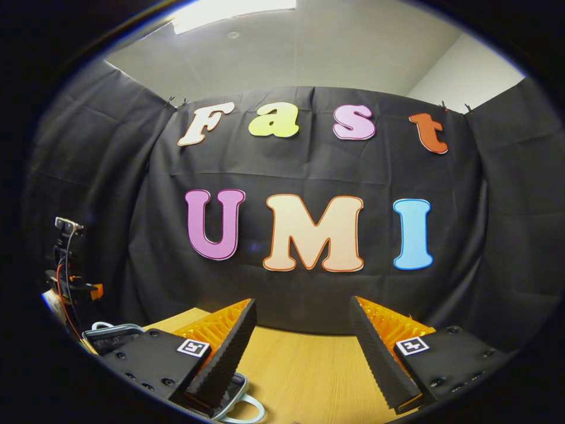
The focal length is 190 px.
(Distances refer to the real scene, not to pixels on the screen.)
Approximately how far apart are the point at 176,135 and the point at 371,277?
128.5 cm

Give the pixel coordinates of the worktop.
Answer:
[304,377]

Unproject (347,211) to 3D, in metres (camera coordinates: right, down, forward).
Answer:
(0.248, -0.005, 0.694)

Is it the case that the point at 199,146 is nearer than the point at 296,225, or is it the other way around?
the point at 296,225

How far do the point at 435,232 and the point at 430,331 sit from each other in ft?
2.429

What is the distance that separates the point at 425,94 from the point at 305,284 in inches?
91.87

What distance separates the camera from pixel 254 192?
2.487 ft

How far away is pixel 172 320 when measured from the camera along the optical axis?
1.851ft

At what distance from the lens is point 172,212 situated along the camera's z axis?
2.644 feet

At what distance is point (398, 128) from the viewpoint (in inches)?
27.83

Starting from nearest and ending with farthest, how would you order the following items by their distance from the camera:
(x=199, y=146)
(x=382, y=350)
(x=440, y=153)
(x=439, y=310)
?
(x=382, y=350)
(x=439, y=310)
(x=440, y=153)
(x=199, y=146)

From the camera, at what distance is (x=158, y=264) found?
0.780 meters

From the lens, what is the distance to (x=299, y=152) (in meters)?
0.778

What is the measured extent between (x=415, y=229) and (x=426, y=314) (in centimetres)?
46.4

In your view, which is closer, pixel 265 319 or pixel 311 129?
pixel 265 319

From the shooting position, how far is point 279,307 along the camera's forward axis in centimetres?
65.9

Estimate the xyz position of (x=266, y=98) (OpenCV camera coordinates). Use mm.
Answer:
(-108, -721, 883)

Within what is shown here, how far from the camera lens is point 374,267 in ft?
2.074
